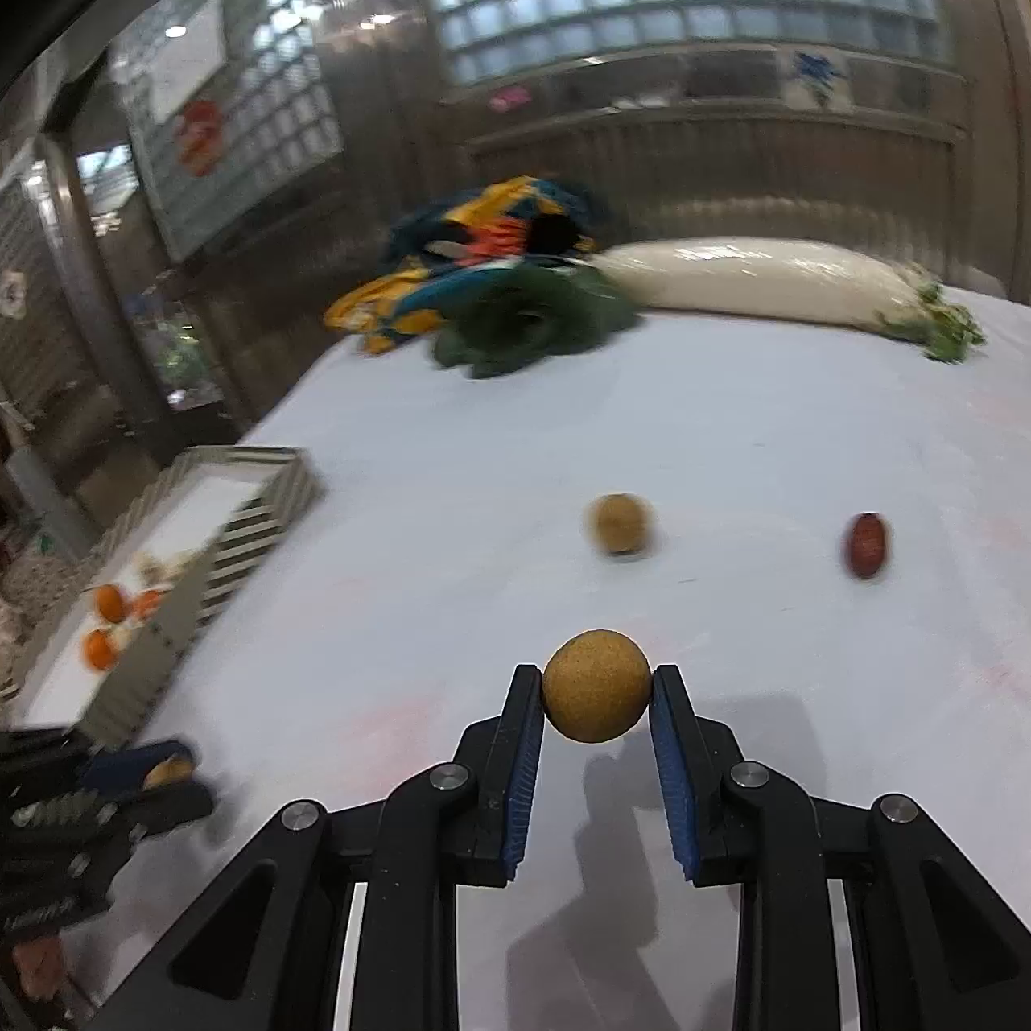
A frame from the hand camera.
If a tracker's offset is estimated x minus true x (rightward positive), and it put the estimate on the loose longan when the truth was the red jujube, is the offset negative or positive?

negative

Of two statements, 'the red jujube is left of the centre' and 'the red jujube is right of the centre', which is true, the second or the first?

the second

